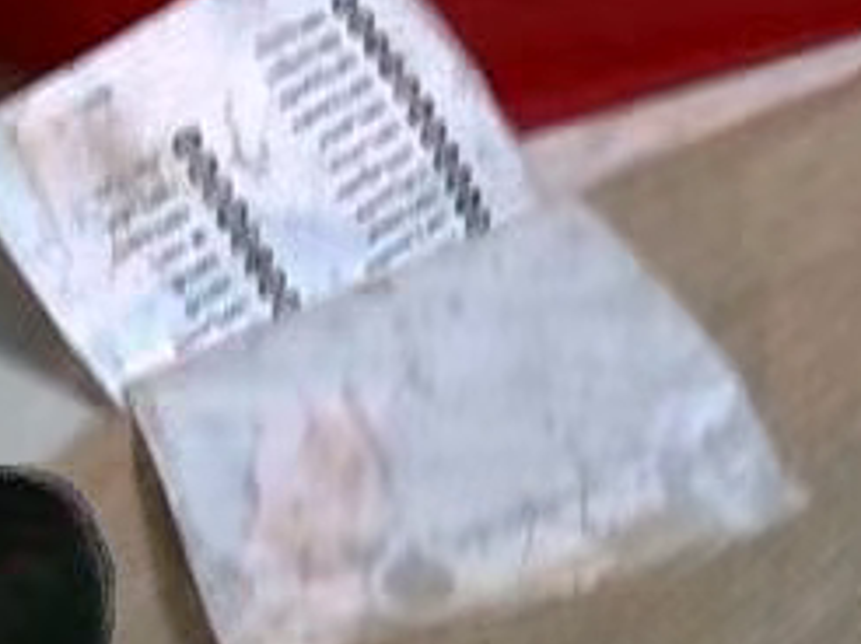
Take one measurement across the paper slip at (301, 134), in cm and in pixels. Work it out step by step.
Actual size ≈ 7.2 cm
Endpoints: (32, 288), (458, 45)
Size in pixels = √((458 - 32)² + (288 - 45)²) = 490 px
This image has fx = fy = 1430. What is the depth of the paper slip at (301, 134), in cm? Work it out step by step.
Distance = focal length × actual size / size in pixels = 1430 × 7.2 / 490 = 21.0 cm
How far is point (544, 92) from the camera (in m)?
0.237
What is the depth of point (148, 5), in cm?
20.9
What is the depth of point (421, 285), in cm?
19.3
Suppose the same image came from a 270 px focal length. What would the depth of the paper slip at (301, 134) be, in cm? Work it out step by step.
Distance = focal length × actual size / size in pixels = 270 × 7.2 / 490 = 4.0 cm
